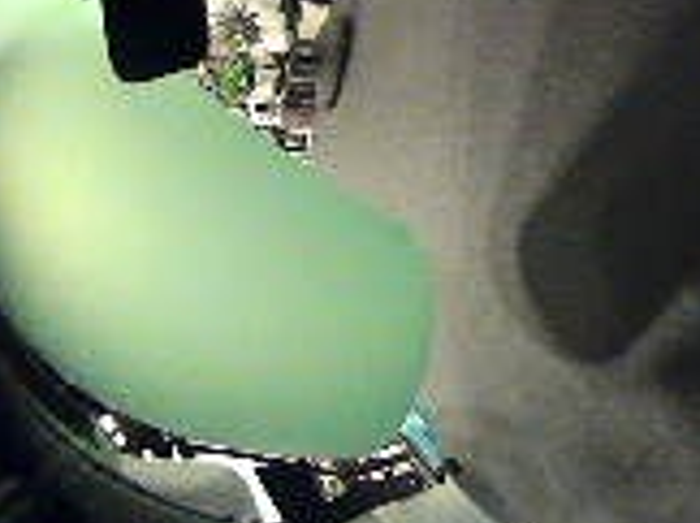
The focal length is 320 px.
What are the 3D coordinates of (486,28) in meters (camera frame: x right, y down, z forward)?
(0.057, -0.113, 0.125)

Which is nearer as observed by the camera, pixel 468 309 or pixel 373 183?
pixel 468 309

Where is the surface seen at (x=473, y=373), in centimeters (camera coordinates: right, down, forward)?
(5.7, 6.1, 17.1)

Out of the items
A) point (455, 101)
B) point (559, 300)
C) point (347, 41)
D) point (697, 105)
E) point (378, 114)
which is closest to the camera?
point (697, 105)

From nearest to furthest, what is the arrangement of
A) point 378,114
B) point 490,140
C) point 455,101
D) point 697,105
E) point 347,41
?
point 697,105, point 490,140, point 455,101, point 378,114, point 347,41

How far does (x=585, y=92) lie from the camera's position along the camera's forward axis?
0.248ft

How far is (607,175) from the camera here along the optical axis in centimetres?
7.4

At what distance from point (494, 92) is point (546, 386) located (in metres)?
0.130

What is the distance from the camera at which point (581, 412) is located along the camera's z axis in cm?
10.3

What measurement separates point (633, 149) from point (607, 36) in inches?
1.60

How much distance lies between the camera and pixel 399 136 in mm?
240

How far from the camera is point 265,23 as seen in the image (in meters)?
1.649

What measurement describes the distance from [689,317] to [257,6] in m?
1.945

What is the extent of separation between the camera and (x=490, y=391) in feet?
0.519

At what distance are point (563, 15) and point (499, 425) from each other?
193 millimetres

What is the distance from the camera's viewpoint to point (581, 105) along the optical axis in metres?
0.078

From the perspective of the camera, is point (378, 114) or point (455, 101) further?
point (378, 114)

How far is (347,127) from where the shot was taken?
0.421 m

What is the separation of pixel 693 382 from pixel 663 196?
55 mm

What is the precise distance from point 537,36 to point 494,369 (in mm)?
153

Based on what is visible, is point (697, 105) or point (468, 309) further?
point (468, 309)

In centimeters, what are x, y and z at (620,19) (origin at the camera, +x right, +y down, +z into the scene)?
(7.5, -7.1, 5.5)

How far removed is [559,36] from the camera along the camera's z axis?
0.267ft
